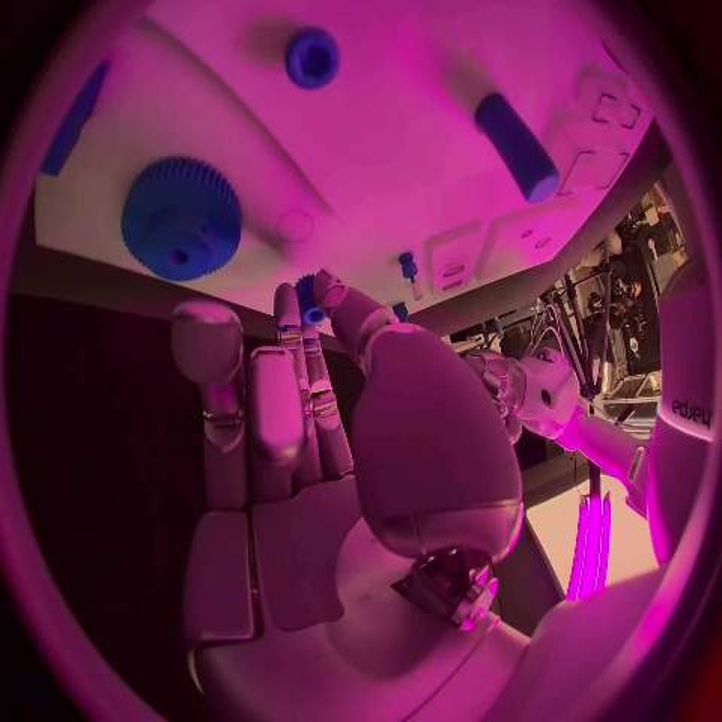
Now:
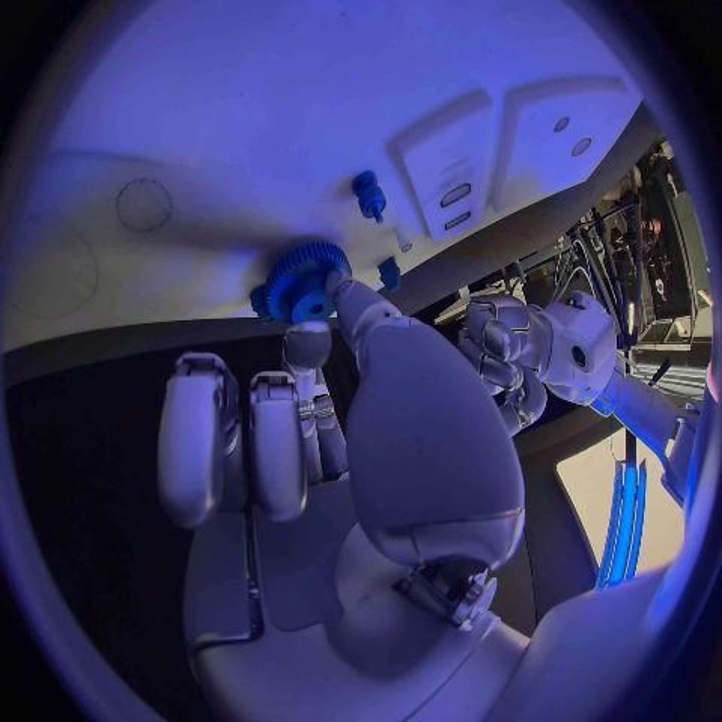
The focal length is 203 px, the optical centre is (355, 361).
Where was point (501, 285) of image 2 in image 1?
[480, 338]
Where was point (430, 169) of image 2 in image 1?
[443, 257]
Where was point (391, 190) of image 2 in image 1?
[420, 264]
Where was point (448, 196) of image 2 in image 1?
[449, 271]
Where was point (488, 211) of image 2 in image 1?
[473, 280]
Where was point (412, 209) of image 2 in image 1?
[426, 275]
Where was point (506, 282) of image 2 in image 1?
[485, 336]
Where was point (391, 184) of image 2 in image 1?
[419, 260]
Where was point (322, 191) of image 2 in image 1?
[383, 257]
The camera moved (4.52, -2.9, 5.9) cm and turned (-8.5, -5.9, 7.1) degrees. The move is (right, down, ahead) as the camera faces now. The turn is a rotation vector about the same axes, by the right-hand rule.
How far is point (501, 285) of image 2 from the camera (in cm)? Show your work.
Match in image 1: (480, 338)
Lens distortion: too large to triangulate
Estimated depth: about 123.6 cm
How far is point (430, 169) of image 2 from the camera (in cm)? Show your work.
Match in image 1: (443, 257)
Lens distortion: too large to triangulate
Estimated depth: about 8.2 cm
